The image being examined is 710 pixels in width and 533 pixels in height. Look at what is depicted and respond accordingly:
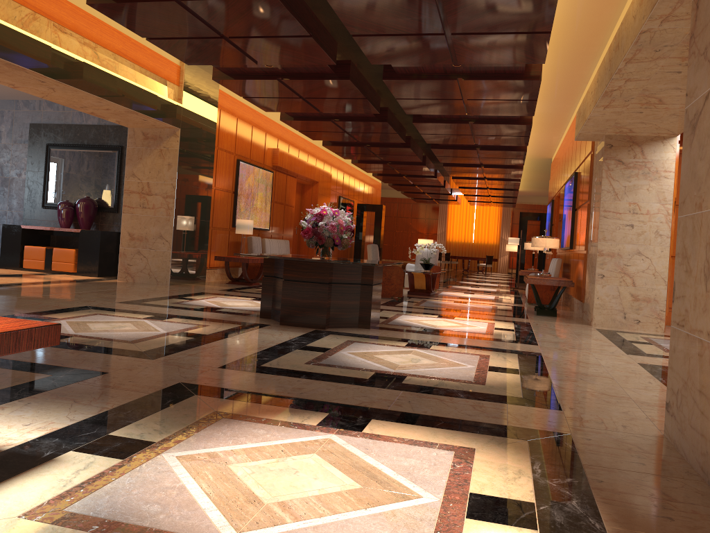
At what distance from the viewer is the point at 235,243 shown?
13312 mm

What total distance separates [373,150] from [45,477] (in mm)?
13327

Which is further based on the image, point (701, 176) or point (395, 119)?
point (395, 119)

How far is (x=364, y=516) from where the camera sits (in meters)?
2.09

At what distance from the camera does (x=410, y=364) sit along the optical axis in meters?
4.92

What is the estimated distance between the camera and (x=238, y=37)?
7.32m

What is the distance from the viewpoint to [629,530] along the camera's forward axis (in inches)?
83.7

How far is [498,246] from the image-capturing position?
3301cm

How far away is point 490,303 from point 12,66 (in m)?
8.53

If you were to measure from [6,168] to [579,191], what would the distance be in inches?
452

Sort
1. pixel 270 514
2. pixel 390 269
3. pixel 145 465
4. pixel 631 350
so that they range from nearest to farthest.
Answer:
pixel 270 514
pixel 145 465
pixel 631 350
pixel 390 269

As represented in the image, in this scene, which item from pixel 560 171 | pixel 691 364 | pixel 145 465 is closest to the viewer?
pixel 145 465

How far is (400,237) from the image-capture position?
3434 centimetres

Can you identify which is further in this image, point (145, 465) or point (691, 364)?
point (691, 364)

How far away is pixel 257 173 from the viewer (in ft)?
46.2

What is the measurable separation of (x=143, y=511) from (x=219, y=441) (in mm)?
743

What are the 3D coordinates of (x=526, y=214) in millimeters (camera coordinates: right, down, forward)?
(6030, -976, 21590)

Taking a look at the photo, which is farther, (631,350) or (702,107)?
(631,350)

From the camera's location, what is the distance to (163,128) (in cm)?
1074

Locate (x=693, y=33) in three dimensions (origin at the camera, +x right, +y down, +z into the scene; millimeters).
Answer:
(1830, -1126, 3325)

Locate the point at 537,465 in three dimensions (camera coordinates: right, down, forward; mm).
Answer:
(807, 990, 2725)

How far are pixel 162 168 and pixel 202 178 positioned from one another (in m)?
0.94

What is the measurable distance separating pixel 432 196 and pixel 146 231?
58.1ft
